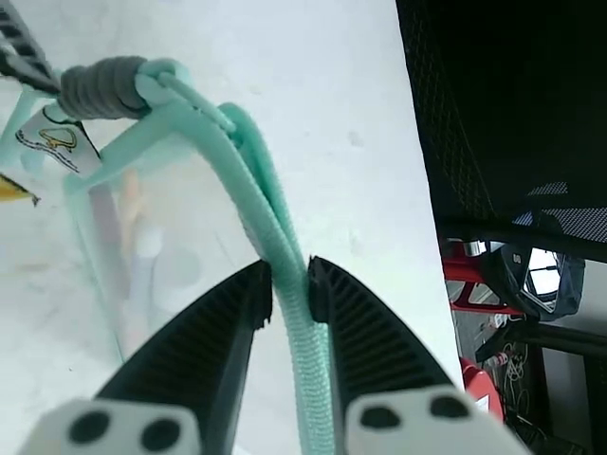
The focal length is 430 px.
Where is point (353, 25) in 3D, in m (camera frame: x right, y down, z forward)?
(0.034, -0.165, 0.350)

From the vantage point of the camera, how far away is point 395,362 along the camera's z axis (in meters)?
0.091

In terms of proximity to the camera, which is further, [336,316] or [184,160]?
[184,160]

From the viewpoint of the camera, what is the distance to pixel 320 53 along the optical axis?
333mm

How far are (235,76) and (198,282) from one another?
0.143 metres

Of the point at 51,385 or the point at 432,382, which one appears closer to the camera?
the point at 432,382

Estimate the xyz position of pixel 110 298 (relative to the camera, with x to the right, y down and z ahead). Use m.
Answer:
(-0.121, 0.042, 0.258)

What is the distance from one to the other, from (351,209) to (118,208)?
0.179 metres

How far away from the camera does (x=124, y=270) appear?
0.856 ft

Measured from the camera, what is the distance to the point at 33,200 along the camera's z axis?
23.3cm

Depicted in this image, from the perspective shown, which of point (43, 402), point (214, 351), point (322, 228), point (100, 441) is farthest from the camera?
point (322, 228)

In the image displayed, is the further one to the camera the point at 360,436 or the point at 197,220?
the point at 197,220

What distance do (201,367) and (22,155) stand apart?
0.668 ft

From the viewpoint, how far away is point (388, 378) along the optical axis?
0.087 m

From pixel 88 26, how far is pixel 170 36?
0.046 meters

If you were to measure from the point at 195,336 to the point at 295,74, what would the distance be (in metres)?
0.265

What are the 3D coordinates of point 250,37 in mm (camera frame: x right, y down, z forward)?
(-42, -133, 299)

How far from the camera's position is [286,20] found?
31.4 cm

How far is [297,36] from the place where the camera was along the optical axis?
321mm

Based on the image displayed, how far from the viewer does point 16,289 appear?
232mm

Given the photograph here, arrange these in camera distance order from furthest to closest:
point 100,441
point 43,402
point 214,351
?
point 43,402 → point 214,351 → point 100,441

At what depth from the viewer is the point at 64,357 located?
0.249m

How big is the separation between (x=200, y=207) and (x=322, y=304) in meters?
0.181
